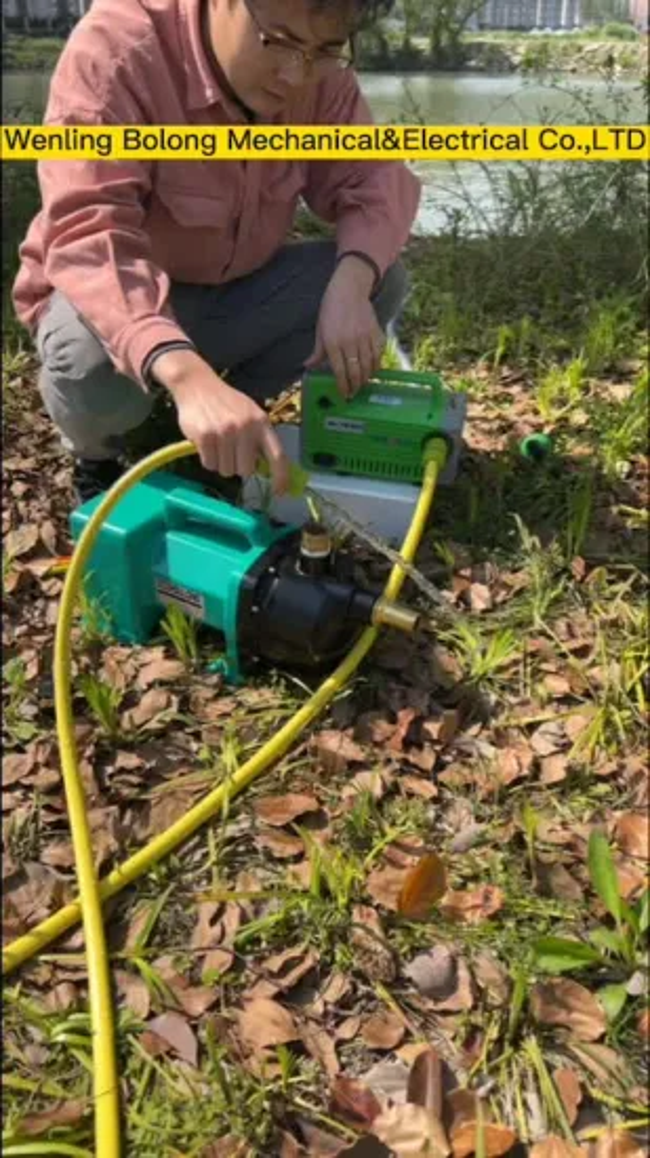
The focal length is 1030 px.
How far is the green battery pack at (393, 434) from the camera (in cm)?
199.7
